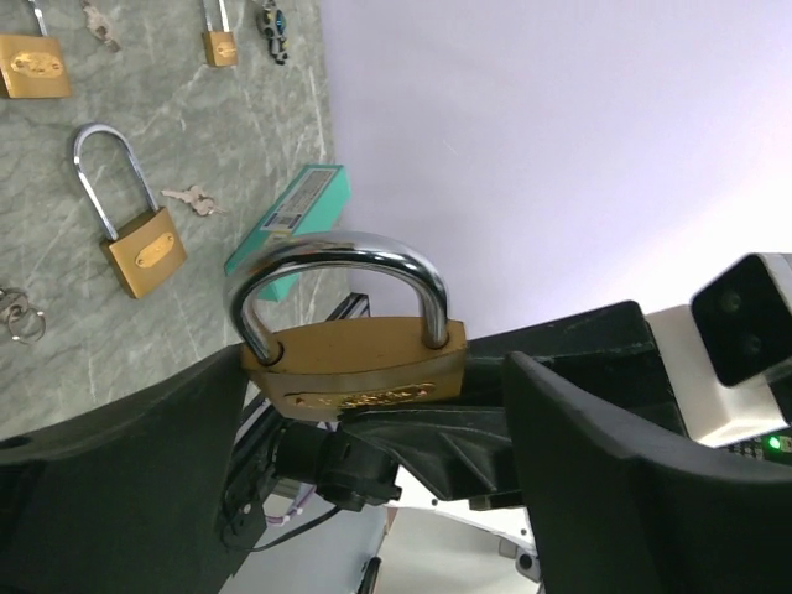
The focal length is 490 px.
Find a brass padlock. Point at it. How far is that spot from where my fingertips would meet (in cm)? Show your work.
Where the fingertips would meet: pixel (375, 357), depth: about 14.9 cm
Brass padlock: pixel (144, 253), depth: about 33.9 cm
Ahead = object depth - fingertip depth = 33.9 - 14.9 = 19.0 cm
Right of the fingertips: about -17.0 cm
Down from the fingertips: about -5.1 cm
Total distance = sqrt(ahead^2 + right^2 + down^2) = sqrt(19.0^2 + (-17.0)^2 + (-5.1)^2) = 26.0 cm
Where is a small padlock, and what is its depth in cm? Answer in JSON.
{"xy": [31, 61], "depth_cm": 25.9}
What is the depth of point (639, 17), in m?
0.498
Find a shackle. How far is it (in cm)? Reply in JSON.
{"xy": [334, 248], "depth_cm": 9.9}
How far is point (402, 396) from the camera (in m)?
0.158
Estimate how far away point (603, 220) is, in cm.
60.1
